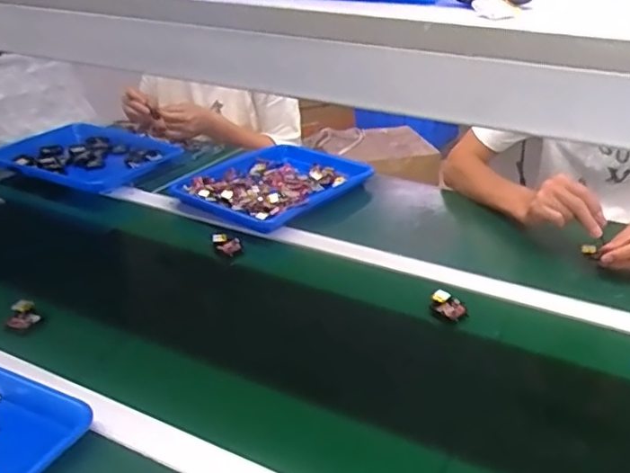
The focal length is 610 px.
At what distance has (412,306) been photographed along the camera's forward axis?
2.699ft

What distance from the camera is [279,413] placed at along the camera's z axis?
61.4cm

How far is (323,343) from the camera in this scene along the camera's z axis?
0.956 m

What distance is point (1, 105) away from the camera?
1258mm

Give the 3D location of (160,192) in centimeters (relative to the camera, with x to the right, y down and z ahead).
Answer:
(-27.5, -7.8, 108.9)

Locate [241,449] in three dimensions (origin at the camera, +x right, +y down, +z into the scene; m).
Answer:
(-0.071, 0.205, 0.589)

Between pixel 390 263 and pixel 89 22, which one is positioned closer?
pixel 89 22

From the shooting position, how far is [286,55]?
15.06 inches

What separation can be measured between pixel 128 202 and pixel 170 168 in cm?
14.3

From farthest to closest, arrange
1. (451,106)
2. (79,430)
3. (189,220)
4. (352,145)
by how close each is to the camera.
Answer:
(352,145)
(189,220)
(79,430)
(451,106)

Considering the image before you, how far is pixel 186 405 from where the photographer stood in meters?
0.637

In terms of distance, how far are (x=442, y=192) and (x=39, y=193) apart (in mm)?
731

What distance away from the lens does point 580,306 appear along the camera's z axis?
80.0cm

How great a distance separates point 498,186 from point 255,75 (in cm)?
72.8

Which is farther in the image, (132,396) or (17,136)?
(17,136)

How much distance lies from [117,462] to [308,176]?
66.4 cm

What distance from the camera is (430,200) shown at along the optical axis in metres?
1.126

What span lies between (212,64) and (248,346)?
0.707 metres

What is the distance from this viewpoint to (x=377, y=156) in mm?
2684

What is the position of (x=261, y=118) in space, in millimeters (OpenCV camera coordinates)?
(-118, -260, 1341)

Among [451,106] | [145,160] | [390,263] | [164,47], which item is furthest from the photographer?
[145,160]

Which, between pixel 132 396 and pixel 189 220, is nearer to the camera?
pixel 132 396

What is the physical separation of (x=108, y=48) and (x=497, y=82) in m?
0.285
